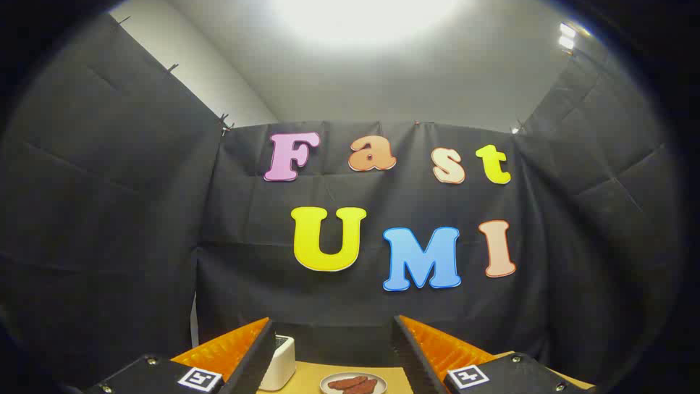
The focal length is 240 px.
Of the pair the small plate at (353,386) and point (428,114), the one farther out is point (428,114).
Ranking the white boxy container at (278,363) and point (431,58) by depth, the farther comes out as point (431,58).
Relative to the camera, point (271,295) sits at a depth of 83 cm.
Between point (340,204) and point (184,369), the one closer to the camera is point (184,369).
Taking depth into account, the white boxy container at (278,363) and the small plate at (353,386) are 24 cm apart.
The scene depth at point (151,151) is 71 cm.
The picture puts point (438,226) at a depth of 102 cm.
The vector from point (428,114) to point (184,369) has a length of 260 cm.
